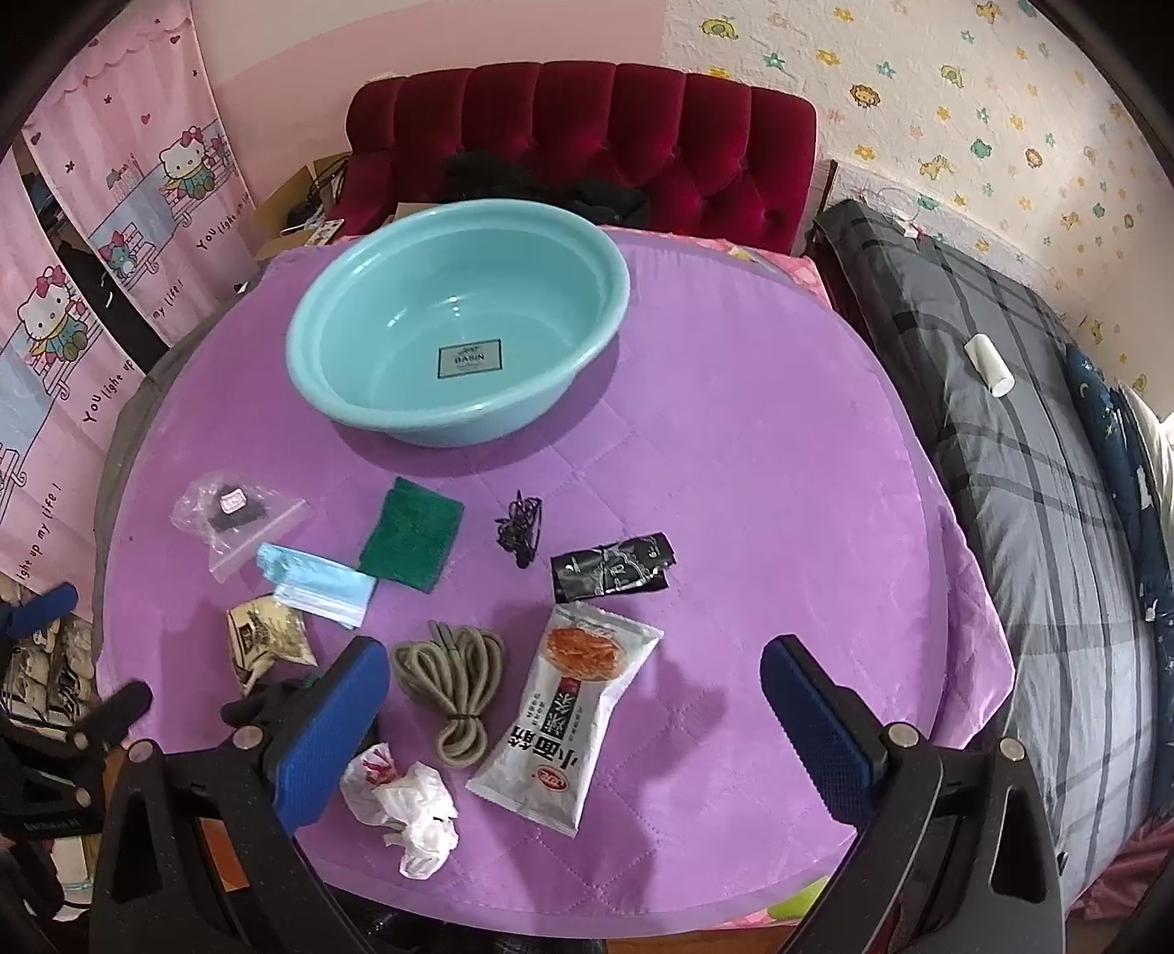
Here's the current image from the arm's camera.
As seen in the photo, which lies farther from the camera: the snack packet at x=540, y=766 or the black packet at x=633, y=564? Format: JSON
Answer:
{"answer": "black packet"}
gripper aperture needed for the black packet at x=633, y=564? (in centimeters) Format: JSON
Answer:
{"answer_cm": 3.2}
How long would the black packet at x=633, y=564 be if I held it up to a ruler? (in centimeters) Format: JSON
Answer:
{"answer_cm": 7.8}
